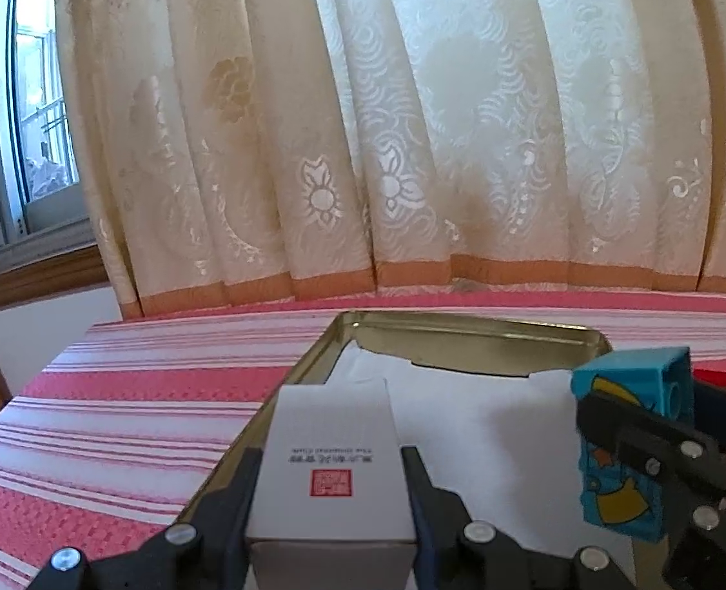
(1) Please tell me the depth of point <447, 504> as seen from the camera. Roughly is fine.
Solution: Around 0.08 m.
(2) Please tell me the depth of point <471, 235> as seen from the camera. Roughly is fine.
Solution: Around 0.45 m.
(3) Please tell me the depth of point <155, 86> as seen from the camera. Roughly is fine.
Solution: Around 0.34 m.
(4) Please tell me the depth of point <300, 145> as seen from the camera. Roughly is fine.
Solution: Around 0.39 m.
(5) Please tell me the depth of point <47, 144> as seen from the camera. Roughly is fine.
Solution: Around 1.10 m.
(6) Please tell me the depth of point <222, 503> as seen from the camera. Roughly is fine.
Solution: Around 0.08 m.
